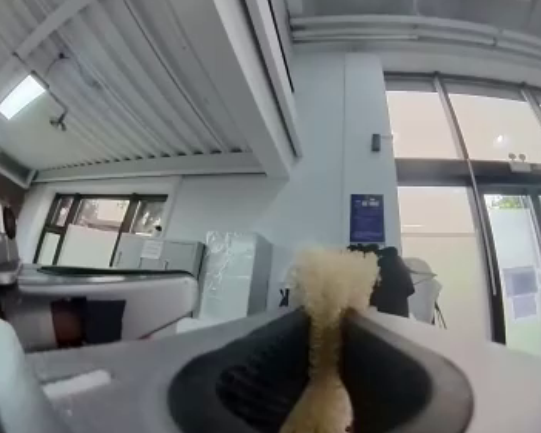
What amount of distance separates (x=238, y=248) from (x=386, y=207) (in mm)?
1302

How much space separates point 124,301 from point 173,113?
2.432 meters

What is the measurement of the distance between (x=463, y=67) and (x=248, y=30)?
362.6cm

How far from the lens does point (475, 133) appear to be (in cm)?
216.9

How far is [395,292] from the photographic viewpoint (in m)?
1.246

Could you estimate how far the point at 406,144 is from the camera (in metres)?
2.458

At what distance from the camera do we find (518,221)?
165.8 cm

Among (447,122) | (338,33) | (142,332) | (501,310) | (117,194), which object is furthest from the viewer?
(117,194)

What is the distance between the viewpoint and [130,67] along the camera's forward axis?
169.0cm

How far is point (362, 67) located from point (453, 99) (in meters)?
1.498

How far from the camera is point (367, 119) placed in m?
2.299

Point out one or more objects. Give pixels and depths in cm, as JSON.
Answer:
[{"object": "pale yellow sponge", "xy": [330, 281], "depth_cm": 9.8}]

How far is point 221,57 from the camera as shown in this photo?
1175 mm

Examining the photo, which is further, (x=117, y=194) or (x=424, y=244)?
(x=117, y=194)

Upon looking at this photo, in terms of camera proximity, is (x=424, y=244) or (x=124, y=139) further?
(x=124, y=139)

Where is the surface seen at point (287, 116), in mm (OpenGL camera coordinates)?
(122, 862, -1895)

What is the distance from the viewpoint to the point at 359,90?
8.216ft

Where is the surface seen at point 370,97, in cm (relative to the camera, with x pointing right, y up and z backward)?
(117.2, 145.6, -241.1)
